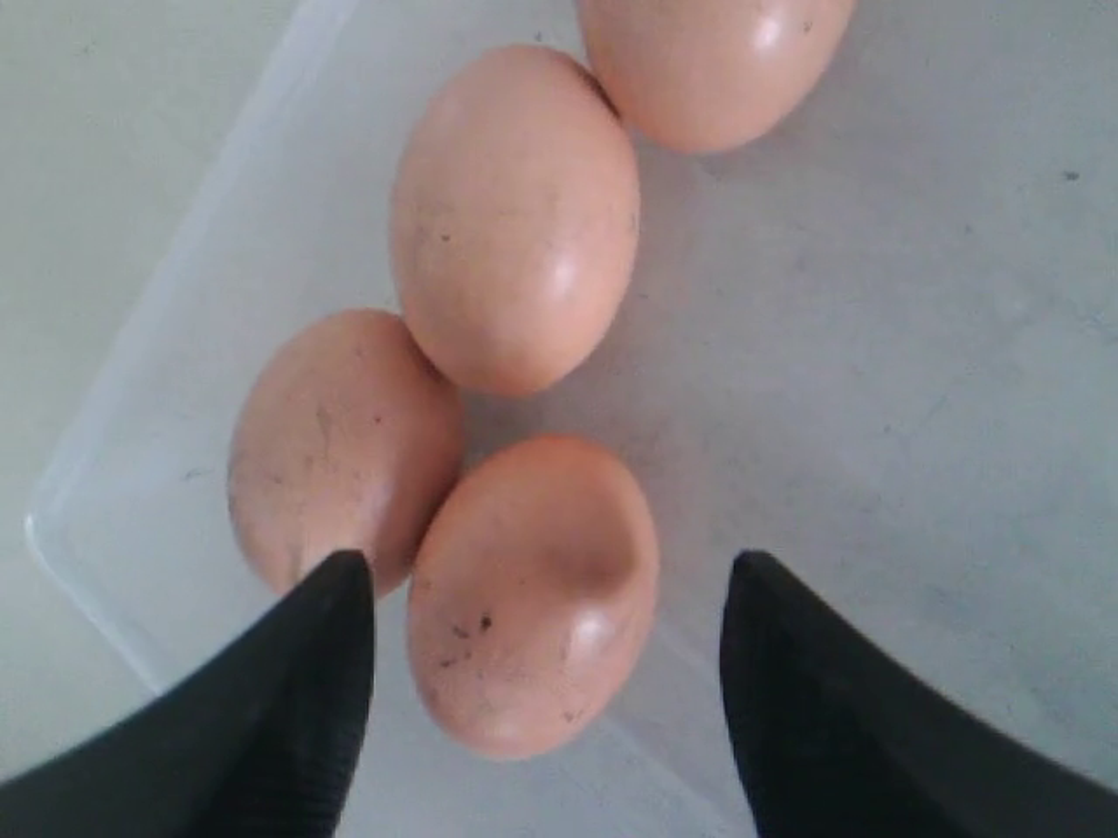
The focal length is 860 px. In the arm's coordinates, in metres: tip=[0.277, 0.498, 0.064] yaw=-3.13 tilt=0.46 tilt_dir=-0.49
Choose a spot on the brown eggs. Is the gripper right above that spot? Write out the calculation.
Brown eggs: pixel (531, 592)
Going straight down, the gripper lands at: (581, 582)
Error right in the image ≈ -0.007 m
Error up in the image ≈ -0.002 m
Image right, in the arm's axes = (cos(yaw), sin(yaw)) = (cos(-3.13), sin(-3.13)) = (-1.000, -0.012)
Image up, in the arm's axes = (-sin(yaw), cos(yaw)) = (0.012, -1.000)
Move = error right × image right + error up × image up = -0.007 × (-1.000, -0.012) + (-0.002) × (0.012, -1.000) = (0.007, 0.002) m
New position = tip + move = (0.277, 0.498) + (0.007, 0.002) = (0.284, 0.500) m
Length of the move = √(0.007² + 0.002²) = 0.007 m
Lined up (within 0.02 m)? 0.007 < 0.02, so yes
